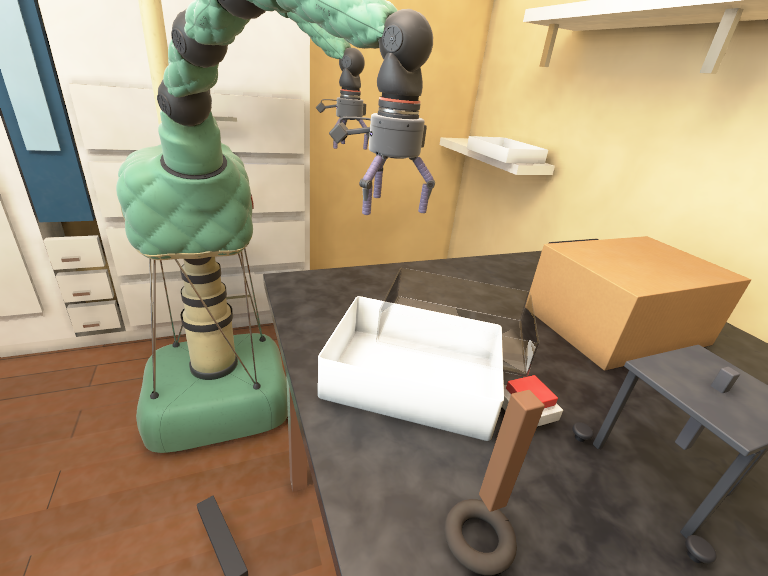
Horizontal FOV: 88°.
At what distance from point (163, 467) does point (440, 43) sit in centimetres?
227.0

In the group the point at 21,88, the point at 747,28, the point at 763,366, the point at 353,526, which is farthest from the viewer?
the point at 21,88

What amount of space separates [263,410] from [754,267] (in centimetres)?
163.4

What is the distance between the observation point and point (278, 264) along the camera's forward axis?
2.039m

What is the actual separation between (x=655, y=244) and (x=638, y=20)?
76.7 centimetres

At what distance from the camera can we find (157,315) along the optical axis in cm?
191.1

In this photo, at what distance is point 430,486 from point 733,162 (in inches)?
51.58

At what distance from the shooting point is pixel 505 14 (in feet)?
6.512

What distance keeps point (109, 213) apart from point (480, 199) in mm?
1843

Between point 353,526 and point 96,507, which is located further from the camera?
point 96,507

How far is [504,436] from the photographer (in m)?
0.411

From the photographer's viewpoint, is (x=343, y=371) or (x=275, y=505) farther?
(x=275, y=505)

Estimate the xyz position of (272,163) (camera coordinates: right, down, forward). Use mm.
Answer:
(-503, -561, 1791)

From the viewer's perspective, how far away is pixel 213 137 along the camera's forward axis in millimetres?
1030

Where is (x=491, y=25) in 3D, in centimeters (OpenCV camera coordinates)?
(56.5, -138.0, 208.9)

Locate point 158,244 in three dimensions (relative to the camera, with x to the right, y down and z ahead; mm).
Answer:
(-628, -121, 1107)

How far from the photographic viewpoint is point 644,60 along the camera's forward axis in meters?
1.377

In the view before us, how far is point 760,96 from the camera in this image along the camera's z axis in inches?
43.16

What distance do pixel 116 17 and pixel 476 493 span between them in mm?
1819

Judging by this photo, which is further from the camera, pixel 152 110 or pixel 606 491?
pixel 152 110

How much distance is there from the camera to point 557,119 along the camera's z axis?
5.742 ft

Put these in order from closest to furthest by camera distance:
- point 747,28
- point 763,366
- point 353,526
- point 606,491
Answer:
point 353,526 → point 606,491 → point 763,366 → point 747,28

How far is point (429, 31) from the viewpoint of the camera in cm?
54.4
